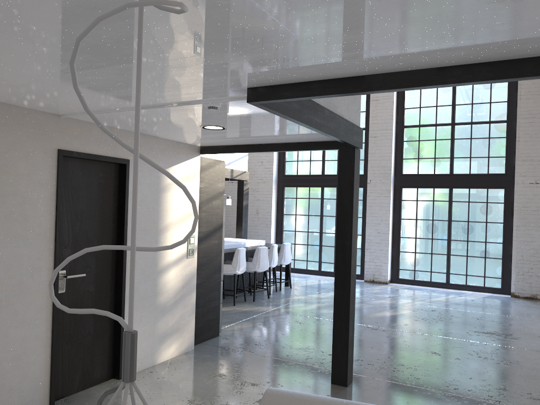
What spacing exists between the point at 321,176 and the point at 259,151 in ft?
22.6

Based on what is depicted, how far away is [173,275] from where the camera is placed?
16.1 ft

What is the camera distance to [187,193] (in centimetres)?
44

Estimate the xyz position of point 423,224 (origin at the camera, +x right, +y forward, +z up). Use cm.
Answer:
(346, 1053, -33)

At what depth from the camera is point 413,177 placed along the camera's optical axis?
34.7 ft

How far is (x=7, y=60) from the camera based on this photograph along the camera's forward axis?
2281 mm

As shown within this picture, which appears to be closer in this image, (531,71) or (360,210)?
(531,71)

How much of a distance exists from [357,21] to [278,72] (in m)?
0.71

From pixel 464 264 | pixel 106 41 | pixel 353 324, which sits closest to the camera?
pixel 106 41

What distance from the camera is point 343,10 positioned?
62.4 inches

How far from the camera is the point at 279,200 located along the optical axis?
1218 centimetres

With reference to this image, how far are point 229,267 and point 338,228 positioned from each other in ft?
12.1

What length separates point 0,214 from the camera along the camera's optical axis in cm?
326

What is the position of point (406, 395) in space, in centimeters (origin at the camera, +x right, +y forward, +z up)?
(121, 414, -164)

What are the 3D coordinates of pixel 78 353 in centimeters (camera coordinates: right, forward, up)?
(-162, 395, -122)

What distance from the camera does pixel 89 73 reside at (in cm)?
245

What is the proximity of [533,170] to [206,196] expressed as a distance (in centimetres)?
707

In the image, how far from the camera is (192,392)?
4.04 meters

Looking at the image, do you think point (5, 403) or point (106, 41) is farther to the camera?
point (5, 403)

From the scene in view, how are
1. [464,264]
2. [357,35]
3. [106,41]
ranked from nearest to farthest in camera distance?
[357,35], [106,41], [464,264]

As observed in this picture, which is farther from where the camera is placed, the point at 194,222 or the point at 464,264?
the point at 464,264

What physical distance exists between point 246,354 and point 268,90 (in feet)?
11.3

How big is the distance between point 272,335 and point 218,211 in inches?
68.0
